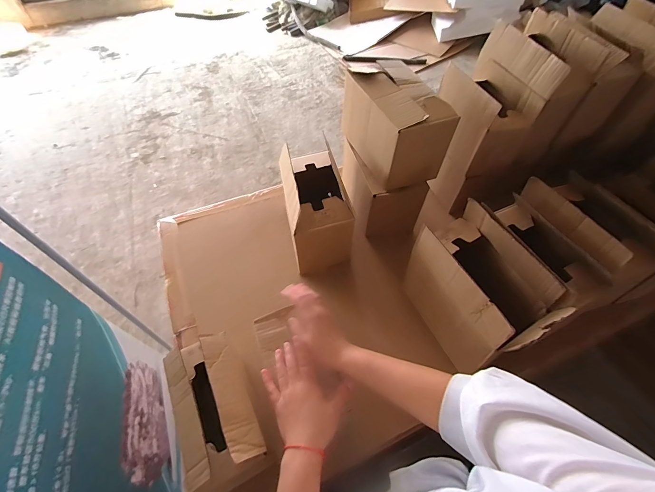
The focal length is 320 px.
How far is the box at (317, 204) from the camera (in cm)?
70.0
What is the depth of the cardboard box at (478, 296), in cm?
57.1
